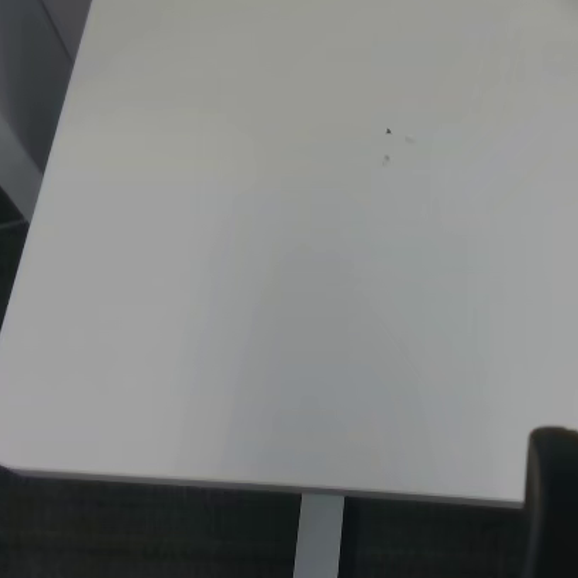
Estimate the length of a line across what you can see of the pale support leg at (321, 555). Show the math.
Physical size ~ 6.5 cm
Edge pixels: (296, 553), (338, 557)
Size in the image = sqrt((338 - 296)**2 + (557 - 553)**2) = 42 px
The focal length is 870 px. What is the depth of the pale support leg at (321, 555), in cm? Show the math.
Distance from the camera = focal length * physical size / size in the image = 870 * 6.5 / 42 = 134.6 cm
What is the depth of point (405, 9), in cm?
62.2
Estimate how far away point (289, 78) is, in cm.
59.8
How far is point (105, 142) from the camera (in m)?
0.58
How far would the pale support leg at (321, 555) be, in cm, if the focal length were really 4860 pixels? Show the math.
Distance from the camera = focal length * physical size / size in the image = 4860 * 6.5 / 42 = 752.1 cm
